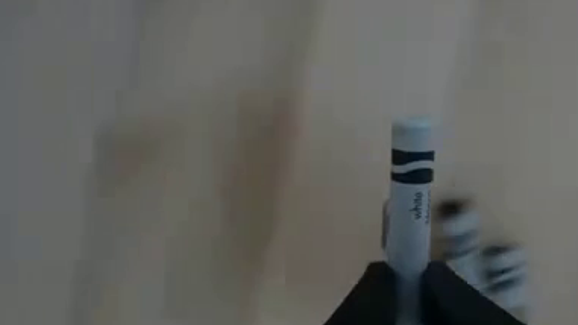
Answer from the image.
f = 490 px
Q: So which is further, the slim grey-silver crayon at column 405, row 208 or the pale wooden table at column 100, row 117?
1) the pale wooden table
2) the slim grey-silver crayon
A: 1) the pale wooden table
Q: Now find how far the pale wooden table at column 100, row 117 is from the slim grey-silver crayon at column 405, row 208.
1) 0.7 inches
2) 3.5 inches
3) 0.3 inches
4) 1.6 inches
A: 2) 3.5 inches
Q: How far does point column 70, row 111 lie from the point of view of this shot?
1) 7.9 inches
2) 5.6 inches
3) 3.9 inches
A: 2) 5.6 inches
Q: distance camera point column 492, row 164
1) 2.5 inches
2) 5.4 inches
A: 2) 5.4 inches
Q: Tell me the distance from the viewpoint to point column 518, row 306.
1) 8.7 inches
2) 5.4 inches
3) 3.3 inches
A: 2) 5.4 inches
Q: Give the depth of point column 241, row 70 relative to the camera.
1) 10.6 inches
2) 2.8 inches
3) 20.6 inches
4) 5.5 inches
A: 4) 5.5 inches
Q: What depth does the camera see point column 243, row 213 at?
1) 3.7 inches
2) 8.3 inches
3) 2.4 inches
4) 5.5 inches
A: 4) 5.5 inches
